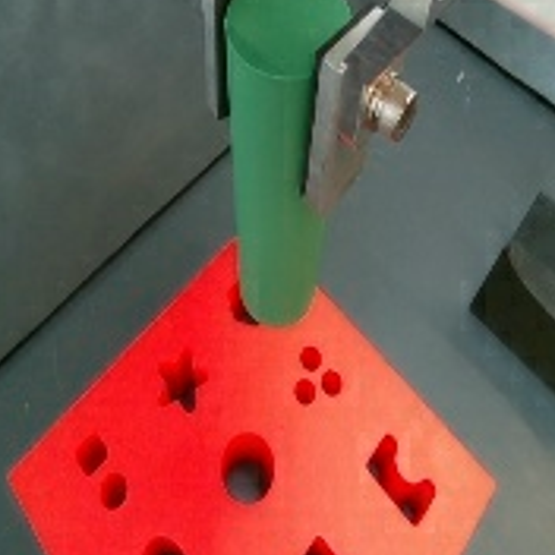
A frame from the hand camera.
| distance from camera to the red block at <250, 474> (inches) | 14 |
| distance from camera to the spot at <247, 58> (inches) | 5 |
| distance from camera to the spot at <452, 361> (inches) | 17 |
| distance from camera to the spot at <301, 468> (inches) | 13 |
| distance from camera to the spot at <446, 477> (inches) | 13 |
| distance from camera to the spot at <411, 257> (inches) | 19 |
